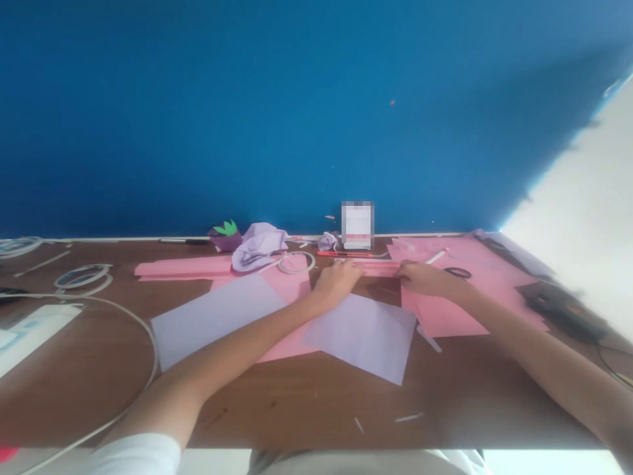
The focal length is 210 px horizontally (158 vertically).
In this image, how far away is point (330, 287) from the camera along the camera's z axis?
383 millimetres

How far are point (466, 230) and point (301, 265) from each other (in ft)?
1.605

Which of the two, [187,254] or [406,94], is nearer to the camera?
[406,94]

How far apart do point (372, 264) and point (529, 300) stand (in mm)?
318

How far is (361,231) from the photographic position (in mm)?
517

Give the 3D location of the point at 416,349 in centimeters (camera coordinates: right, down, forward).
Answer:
(16.5, 24.4, 32.2)

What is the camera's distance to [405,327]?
354 mm

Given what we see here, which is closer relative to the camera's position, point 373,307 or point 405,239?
point 373,307

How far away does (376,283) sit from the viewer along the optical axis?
1.477 ft

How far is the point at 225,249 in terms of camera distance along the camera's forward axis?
0.602 metres

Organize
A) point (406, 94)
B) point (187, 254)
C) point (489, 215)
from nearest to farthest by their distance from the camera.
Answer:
point (406, 94), point (489, 215), point (187, 254)

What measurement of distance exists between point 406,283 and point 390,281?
0.221 feet

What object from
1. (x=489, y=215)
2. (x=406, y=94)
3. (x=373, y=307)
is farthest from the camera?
(x=489, y=215)

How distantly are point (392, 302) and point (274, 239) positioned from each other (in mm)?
339

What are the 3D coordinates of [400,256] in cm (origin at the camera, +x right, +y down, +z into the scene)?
(21.8, 6.6, 51.4)

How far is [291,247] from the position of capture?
23.76 inches

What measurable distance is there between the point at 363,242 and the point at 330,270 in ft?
0.513

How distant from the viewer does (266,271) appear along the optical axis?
52.1 cm

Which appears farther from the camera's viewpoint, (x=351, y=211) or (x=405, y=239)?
(x=405, y=239)

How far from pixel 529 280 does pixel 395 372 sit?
0.390m

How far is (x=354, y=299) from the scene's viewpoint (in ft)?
1.351

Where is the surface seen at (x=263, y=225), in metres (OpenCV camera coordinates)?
(-0.142, -0.043, 0.587)

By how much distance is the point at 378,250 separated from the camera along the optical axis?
1.790 ft
